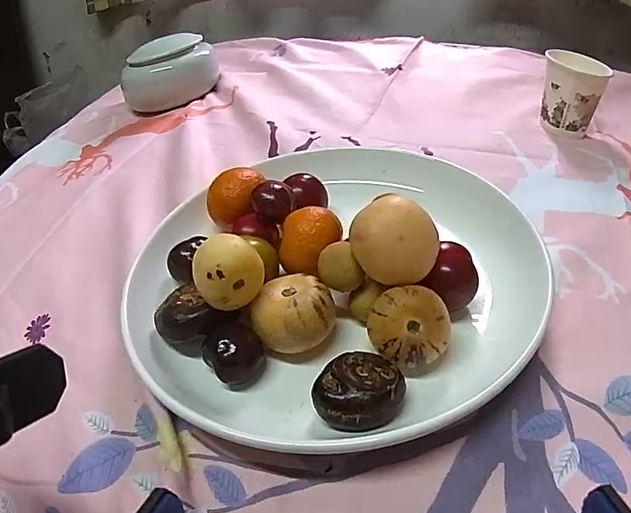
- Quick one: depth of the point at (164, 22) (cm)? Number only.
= 128.1
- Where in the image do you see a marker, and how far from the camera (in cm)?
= no marker in view
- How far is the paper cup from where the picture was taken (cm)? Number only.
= 41.0
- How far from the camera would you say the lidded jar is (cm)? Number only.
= 58.0
